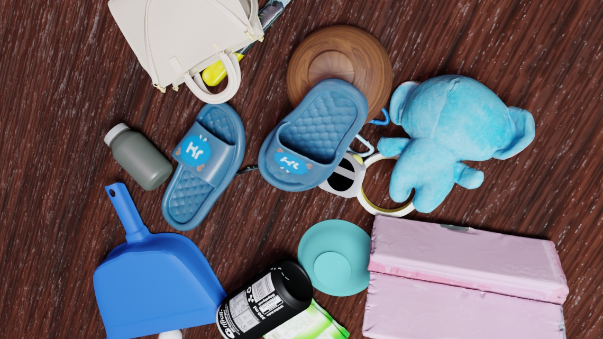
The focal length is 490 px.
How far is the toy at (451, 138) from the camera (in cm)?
61.1
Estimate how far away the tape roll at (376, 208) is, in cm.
68.1
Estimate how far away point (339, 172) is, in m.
0.679
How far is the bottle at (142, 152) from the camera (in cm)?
76.9
